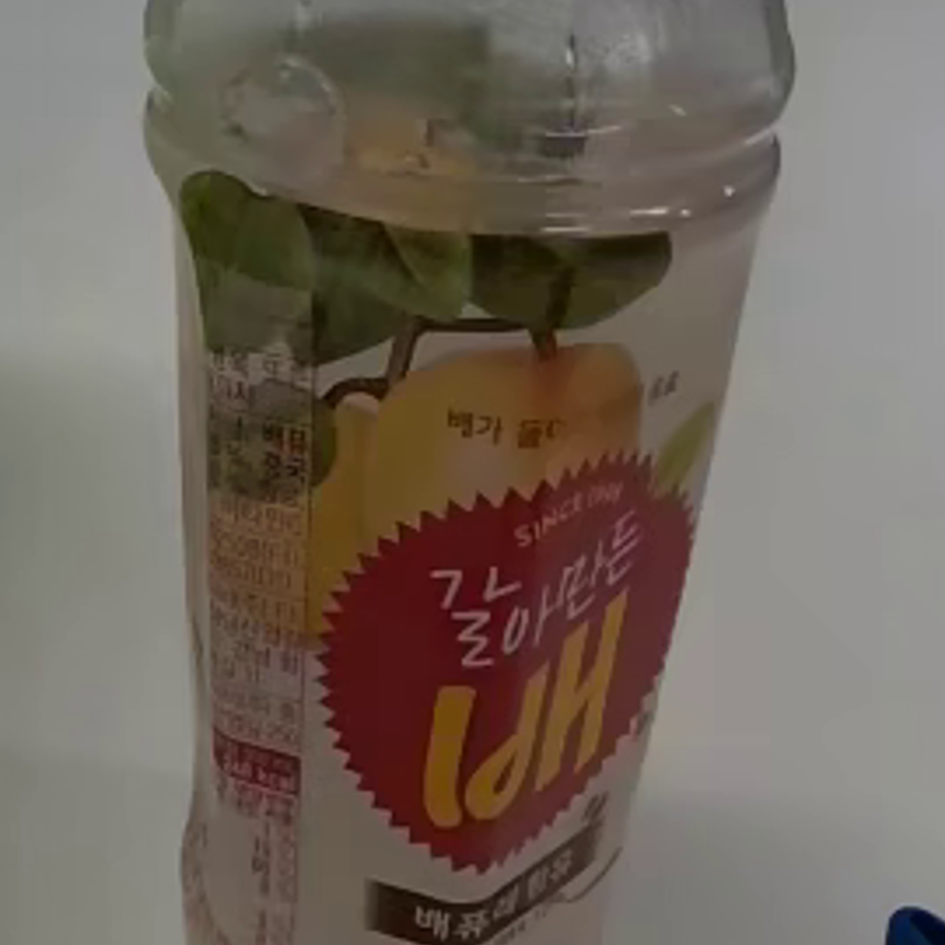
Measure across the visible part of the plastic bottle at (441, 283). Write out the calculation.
Actual span ≈ 5.9 cm
Opposite edges: (180, 283), (747, 283)
Span in pixels = 747 − 180 = 567 px
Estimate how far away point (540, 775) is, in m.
0.170
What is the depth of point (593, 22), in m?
0.118
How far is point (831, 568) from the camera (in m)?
0.322
